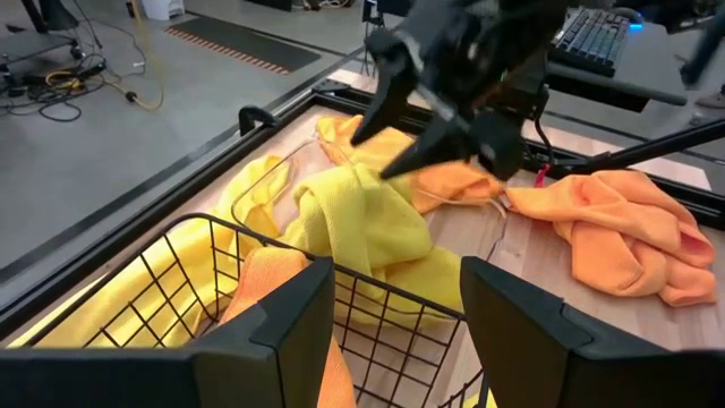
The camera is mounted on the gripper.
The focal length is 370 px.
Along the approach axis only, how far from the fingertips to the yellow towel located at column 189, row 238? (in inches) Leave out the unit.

11.3

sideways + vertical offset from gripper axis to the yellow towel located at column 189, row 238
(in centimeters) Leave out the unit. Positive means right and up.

[-21.4, -12.2]

